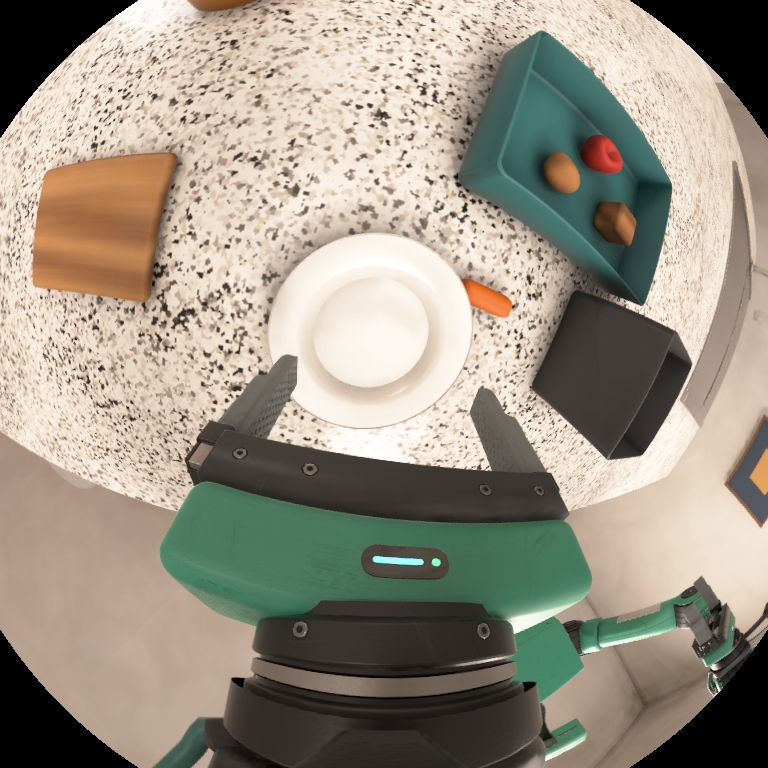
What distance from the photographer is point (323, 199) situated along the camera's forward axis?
0.530 feet

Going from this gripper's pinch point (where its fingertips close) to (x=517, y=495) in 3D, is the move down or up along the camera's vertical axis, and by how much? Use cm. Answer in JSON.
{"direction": "down", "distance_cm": 3.3}

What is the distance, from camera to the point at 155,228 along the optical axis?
0.129 meters

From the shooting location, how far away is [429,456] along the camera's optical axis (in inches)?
12.08

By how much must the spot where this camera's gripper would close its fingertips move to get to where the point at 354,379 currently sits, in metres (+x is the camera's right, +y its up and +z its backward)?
(-0.028, 0.005, -0.067)

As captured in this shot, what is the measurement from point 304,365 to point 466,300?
5.29 inches

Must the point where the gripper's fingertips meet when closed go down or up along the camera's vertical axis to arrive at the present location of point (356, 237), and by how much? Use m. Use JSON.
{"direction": "up", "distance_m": 0.097}

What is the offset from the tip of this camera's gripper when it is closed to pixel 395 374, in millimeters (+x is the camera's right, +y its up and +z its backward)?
(8, 9, -73)

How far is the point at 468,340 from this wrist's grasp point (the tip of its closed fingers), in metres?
0.093

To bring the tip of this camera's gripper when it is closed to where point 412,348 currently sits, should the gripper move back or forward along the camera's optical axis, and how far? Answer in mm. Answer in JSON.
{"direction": "forward", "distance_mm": 64}

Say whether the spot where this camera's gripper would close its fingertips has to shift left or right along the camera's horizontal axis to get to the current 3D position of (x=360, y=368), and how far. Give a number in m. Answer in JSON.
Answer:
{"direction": "left", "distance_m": 0.022}

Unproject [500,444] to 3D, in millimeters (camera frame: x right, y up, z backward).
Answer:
(57, -30, -124)

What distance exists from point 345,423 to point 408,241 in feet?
0.504

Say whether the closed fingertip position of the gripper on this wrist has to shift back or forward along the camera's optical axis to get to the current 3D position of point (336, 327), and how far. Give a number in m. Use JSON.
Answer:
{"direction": "forward", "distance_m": 0.042}

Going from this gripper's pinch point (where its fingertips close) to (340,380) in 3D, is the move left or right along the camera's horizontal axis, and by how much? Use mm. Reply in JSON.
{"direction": "left", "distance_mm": 39}

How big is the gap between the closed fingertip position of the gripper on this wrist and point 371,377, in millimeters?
71

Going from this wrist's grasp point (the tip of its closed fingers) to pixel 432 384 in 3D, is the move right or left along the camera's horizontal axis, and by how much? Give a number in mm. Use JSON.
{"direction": "right", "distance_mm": 39}

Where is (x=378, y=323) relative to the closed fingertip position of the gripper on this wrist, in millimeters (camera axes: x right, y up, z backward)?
(-7, 49, -47)

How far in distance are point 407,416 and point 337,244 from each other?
153 millimetres

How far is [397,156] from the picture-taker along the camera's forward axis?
15.4 centimetres
